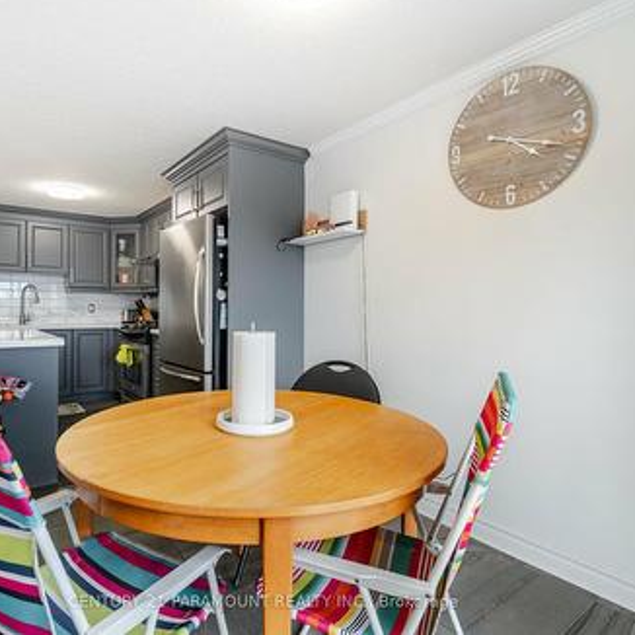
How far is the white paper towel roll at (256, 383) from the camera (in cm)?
128.9
